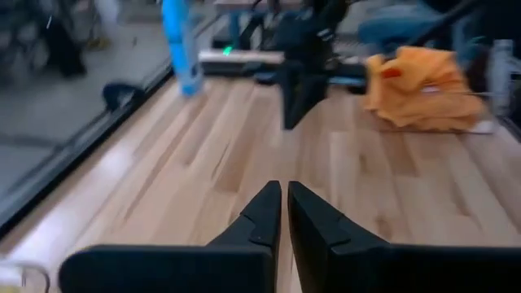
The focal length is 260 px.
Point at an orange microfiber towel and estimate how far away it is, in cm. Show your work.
Pixel: (424, 68)
Endpoints: (421, 129), (429, 48)
Apparent size = sqrt((429 - 421)^2 + (129 - 48)^2) = 81 px
Actual size: about 14.7 cm
Distance from the camera = focal length * actual size / apparent size = 260 * 14.7 / 81 = 47.2 cm
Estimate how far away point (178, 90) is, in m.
0.644
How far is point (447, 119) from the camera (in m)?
0.460
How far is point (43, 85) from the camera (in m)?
2.820
